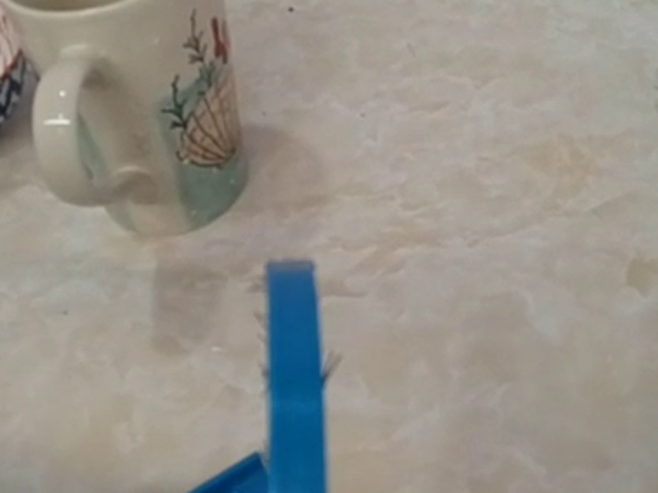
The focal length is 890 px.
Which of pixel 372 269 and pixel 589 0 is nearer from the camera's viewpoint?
pixel 372 269

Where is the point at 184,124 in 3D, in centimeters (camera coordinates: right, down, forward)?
(-6.1, -5.2, 37.0)

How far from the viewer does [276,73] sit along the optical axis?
495mm

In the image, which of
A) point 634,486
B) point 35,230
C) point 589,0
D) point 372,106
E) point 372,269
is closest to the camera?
point 634,486

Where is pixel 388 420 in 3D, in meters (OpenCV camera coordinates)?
(0.024, 0.070, 0.352)

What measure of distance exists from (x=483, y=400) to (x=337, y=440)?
6.2 centimetres

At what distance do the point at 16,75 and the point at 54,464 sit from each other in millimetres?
208

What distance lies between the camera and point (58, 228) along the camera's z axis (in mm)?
433

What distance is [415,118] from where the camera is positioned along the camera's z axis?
18.19 inches

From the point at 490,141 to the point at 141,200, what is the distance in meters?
0.18

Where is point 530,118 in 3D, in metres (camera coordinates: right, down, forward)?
(0.105, -0.067, 0.456)

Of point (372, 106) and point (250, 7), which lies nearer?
point (372, 106)

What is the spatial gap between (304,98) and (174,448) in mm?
213

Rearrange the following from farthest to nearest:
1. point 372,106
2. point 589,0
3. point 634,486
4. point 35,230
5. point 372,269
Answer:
point 589,0, point 372,106, point 35,230, point 372,269, point 634,486

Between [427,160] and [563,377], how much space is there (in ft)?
0.45

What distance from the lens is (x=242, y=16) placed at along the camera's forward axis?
1.746 ft

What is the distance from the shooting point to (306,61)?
1.636 ft

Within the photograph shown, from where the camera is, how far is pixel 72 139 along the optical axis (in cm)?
30.8

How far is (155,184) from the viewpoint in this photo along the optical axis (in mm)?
389

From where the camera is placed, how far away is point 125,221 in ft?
1.37

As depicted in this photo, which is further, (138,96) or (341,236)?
(341,236)

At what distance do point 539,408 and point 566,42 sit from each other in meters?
0.24

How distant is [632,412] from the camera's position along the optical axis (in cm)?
34.6
